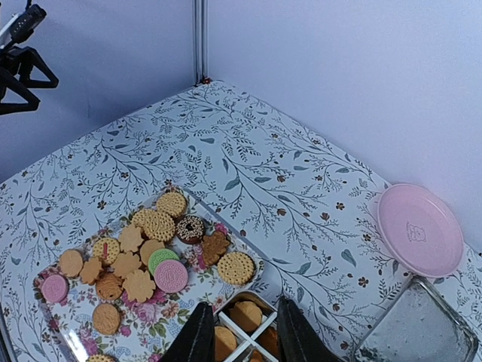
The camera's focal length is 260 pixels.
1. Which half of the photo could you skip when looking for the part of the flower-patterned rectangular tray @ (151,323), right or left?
Right
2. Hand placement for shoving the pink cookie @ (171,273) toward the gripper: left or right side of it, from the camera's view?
Left
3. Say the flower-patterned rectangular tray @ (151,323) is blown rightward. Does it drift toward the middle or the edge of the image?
The middle
